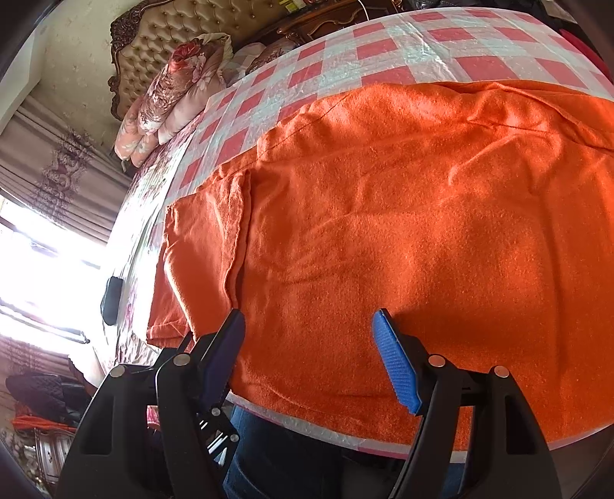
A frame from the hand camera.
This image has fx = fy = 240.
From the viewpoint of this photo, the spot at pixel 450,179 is 12 cm away.
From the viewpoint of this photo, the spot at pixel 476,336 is 9 cm away.
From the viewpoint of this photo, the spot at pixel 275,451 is 21 cm away.
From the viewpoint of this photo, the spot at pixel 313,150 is 19 cm away.
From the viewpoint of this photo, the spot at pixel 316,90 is 25 cm away.
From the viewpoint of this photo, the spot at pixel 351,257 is 15 cm away.
